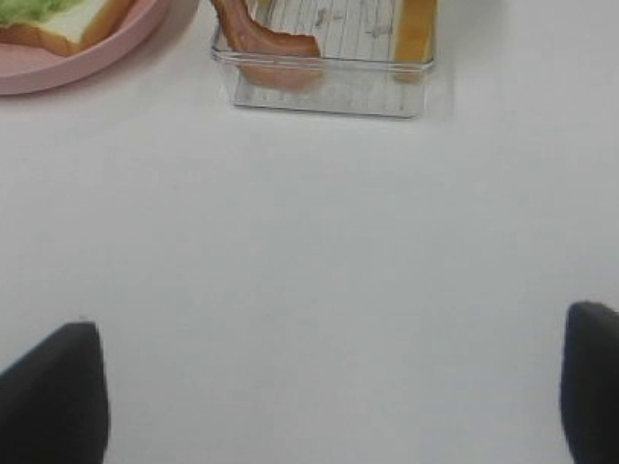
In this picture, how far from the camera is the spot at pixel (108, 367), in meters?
0.377 metres
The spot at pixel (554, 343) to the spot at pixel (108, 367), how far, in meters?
0.215 metres
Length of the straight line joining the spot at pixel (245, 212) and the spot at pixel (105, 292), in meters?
0.085 metres
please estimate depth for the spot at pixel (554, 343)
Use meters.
0.374 metres
